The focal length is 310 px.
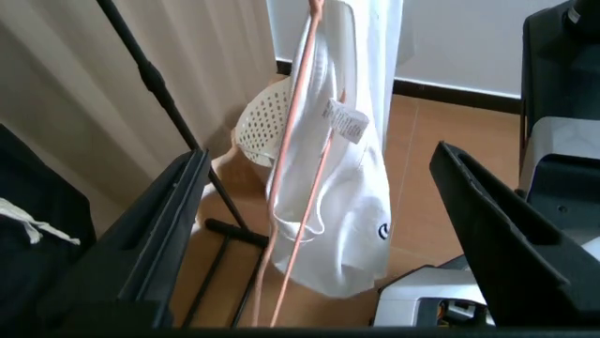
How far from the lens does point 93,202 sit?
32.27 inches

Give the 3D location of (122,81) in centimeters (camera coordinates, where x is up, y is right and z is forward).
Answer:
(23.0, -45.5, 78.6)

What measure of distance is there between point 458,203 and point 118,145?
90.0cm

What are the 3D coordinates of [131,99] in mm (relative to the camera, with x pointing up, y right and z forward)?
(194, -456, 834)

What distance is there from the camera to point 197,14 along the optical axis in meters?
0.973

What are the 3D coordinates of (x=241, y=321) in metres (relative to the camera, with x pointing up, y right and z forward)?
(-0.525, -0.190, 1.040)

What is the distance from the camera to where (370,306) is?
1.020 m

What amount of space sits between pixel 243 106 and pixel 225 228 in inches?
22.83

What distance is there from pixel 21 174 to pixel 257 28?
1.147 meters

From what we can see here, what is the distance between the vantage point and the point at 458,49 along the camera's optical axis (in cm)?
121.7

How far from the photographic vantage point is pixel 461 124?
53.84 inches

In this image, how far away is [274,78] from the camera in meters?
1.662

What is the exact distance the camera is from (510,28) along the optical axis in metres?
1.087

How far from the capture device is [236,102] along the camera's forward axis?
1.368 metres

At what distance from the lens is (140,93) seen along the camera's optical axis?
2.805 feet

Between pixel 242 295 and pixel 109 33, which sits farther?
pixel 242 295

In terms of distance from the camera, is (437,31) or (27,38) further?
(437,31)

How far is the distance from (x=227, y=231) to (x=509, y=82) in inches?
51.84

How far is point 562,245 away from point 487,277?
0.027 metres

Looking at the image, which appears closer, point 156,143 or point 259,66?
point 156,143

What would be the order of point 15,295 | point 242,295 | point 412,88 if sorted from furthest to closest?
point 412,88
point 242,295
point 15,295

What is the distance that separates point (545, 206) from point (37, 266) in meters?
0.577

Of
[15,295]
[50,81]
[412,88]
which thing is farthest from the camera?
[412,88]
